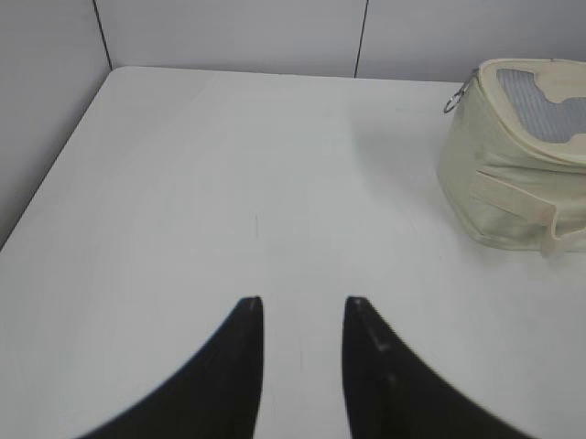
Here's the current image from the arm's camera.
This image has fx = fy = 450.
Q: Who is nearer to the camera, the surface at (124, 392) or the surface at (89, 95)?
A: the surface at (124, 392)
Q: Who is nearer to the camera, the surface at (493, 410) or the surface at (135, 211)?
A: the surface at (493, 410)
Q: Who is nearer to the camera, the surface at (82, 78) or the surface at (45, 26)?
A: the surface at (45, 26)
